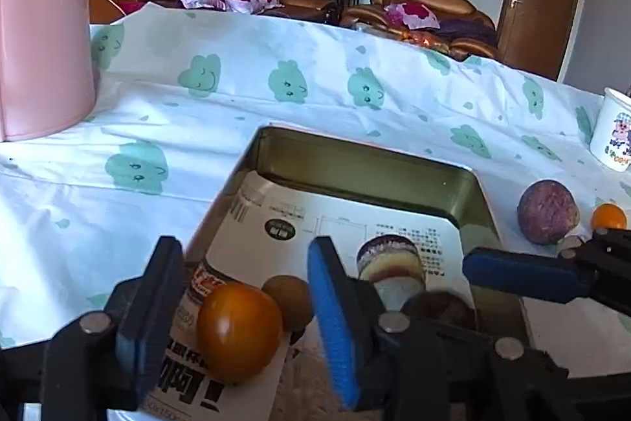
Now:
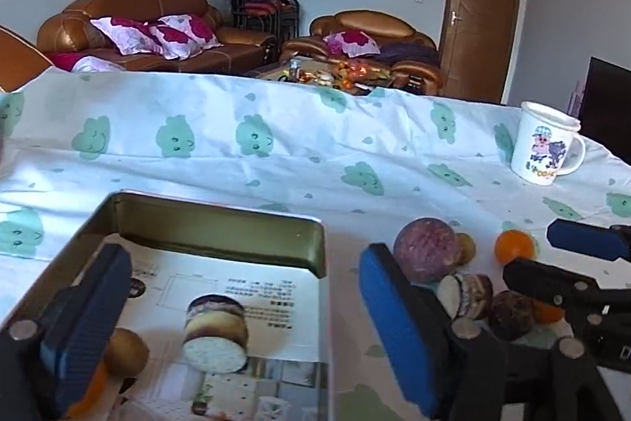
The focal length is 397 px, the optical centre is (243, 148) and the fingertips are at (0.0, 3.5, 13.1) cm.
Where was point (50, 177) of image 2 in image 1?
[165, 110]
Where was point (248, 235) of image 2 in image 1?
[393, 181]
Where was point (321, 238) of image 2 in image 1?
[474, 187]
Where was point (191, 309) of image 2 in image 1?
[368, 250]
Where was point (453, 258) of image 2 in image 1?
[573, 220]
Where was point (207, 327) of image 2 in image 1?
[395, 267]
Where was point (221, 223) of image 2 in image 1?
[367, 166]
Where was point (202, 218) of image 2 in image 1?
[347, 160]
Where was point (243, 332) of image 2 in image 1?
[422, 274]
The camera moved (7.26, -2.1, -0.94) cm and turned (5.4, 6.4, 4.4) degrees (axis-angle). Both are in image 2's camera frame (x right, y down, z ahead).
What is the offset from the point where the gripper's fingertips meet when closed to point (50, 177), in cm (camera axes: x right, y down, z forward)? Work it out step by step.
Match in image 1: (165, 110)
Lens distortion: too large to triangulate
Depth by eye ≈ 33.2 cm
Right of the camera ≈ -17.7 cm
Down from the camera ≈ 2.7 cm
From the fingertips = (right, down, depth) − fingertips = (-17.7, 2.7, 33.2) − (0.0, 3.5, 13.1) = (-17.7, -0.8, 20.1) cm
Would the fingertips close on that exact spot? no
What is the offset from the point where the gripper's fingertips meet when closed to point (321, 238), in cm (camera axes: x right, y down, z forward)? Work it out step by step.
Match in image 1: (474, 187)
Lens distortion: too large to triangulate
Depth by eye ≈ 24.3 cm
Right of the camera ≈ 4.9 cm
Down from the camera ≈ 5.7 cm
From the fingertips = (right, down, depth) − fingertips = (4.9, 5.7, 24.3) − (0.0, 3.5, 13.1) = (4.9, 2.2, 11.2) cm
Would the fingertips close on that exact spot? no
